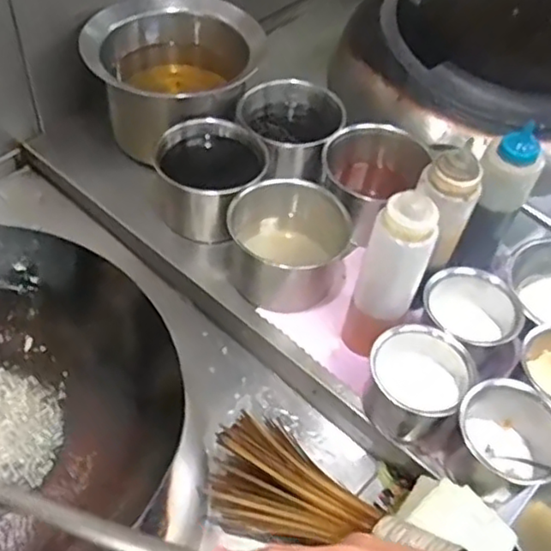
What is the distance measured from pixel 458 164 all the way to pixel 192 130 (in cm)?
37.1

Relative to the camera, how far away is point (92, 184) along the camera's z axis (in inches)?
38.74

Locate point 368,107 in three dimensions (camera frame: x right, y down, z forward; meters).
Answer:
(0.161, -0.292, 1.153)

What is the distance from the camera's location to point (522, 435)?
0.75m

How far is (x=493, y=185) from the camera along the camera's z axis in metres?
0.80

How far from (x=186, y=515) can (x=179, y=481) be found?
37 mm

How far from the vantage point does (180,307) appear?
3.075 feet

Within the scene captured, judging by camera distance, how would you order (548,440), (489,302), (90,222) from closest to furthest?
(548,440), (489,302), (90,222)

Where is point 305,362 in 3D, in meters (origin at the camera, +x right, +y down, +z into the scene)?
(0.038, 0.112, 0.821)

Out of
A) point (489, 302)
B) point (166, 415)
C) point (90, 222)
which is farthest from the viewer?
point (90, 222)

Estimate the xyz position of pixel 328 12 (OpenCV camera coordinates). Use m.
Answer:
(0.134, -0.674, 1.708)

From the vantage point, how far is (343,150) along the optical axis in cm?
95.2

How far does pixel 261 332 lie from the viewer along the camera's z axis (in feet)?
2.77

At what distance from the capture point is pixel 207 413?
808mm

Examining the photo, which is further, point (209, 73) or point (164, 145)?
point (209, 73)

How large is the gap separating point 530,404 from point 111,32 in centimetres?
75.7

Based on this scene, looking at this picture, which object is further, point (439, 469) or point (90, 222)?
point (90, 222)

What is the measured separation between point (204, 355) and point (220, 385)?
0.06m

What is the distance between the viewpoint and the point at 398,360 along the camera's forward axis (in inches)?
31.45

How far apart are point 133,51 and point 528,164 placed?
59.3 centimetres

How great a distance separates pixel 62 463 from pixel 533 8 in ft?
3.88

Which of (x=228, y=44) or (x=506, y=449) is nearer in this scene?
(x=506, y=449)

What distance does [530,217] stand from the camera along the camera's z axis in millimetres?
1000
